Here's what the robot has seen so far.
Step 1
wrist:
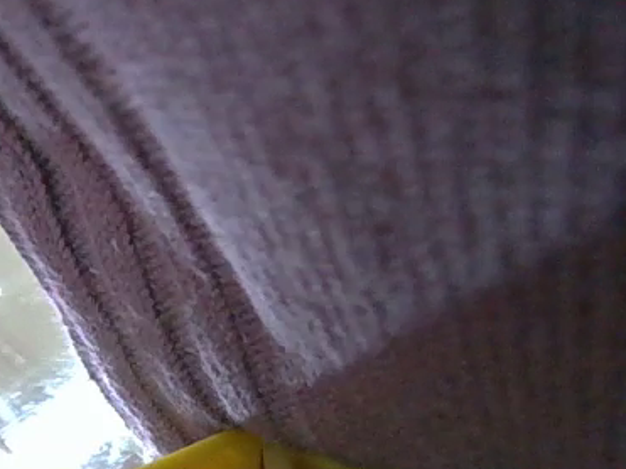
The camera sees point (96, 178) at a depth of 66 mm.
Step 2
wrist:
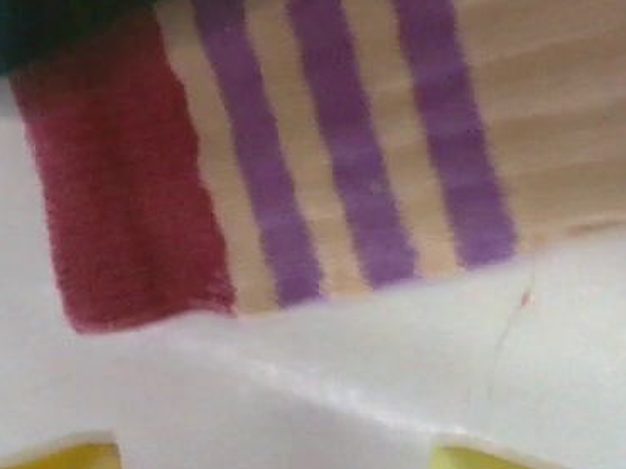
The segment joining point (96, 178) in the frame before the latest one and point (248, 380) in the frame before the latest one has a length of 28 mm.
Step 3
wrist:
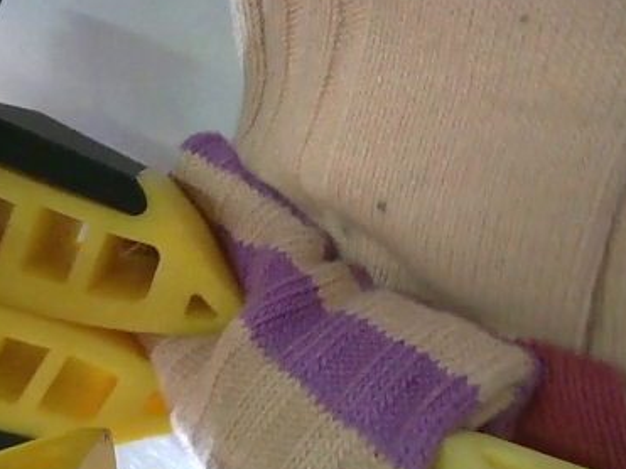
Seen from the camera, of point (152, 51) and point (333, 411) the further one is point (152, 51).
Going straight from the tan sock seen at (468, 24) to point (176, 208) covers 55 mm.
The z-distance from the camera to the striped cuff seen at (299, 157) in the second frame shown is 152 mm.
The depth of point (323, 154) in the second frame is 151 mm.
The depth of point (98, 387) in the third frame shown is 114 mm.
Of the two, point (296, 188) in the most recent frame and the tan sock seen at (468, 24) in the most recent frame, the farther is point (296, 188) in the most recent frame.
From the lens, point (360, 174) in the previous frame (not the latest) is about 151 mm away.
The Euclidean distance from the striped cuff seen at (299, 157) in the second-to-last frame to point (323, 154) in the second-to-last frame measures 5 mm.
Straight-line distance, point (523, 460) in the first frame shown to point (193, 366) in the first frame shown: 37 mm.
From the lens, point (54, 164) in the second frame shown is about 150 mm away.
